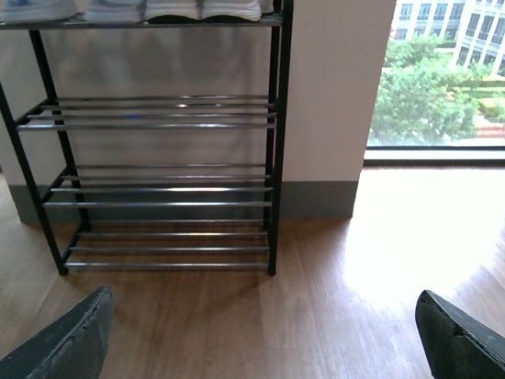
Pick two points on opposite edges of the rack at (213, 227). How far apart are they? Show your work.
True span ≈ 51.3 cm
Edge pixels: (8, 133), (285, 133)
Span in pixels = 285 - 8 = 277 px
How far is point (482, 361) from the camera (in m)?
0.075
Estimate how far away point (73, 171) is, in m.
0.963
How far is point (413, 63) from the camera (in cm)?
125.1
